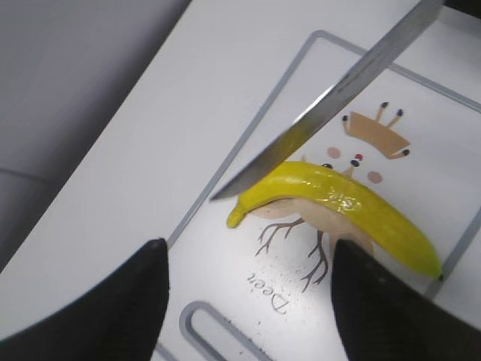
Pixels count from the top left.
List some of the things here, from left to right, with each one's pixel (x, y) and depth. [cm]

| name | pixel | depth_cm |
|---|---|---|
| white cutting board | [230, 301] | 35.4 |
| yellow banana | [325, 186] | 32.0 |

